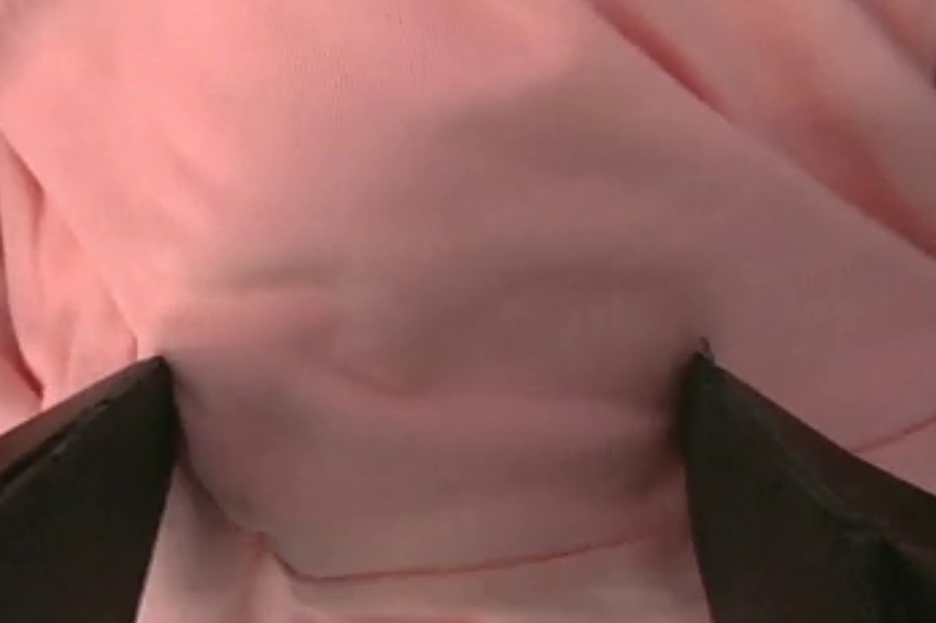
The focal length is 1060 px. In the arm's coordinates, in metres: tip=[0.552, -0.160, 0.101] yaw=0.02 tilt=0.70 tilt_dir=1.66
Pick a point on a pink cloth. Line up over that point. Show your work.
Pink cloth: at (405, 20)
Going straight down, the gripper lands at: (423, 387)
Gap right in the image: about 0.000 m
Gap up in the image: about 0.050 m
Image right, in the arm's axes = (cos(yaw), sin(yaw)) = (cos(0.02), sin(0.02)) = (1.000, 0.020)
Image up, in the arm's axes = (-sin(yaw), cos(yaw)) = (-0.020, 1.000)
Move = gap right * image right + gap up * image up = 0.000 * (1.000, 0.020) + 0.050 * (-0.020, 1.000) = (-0.001, 0.050) m
Target = tip + move = (0.552, -0.160) + (-0.001, 0.050) = (0.551, -0.110) m
Length of the move = sqrt((-0.001)^2 + 0.050^2) = 0.050 m
Lined up before the move (within 0.02 m)? 0.050 >= 0.02, so no
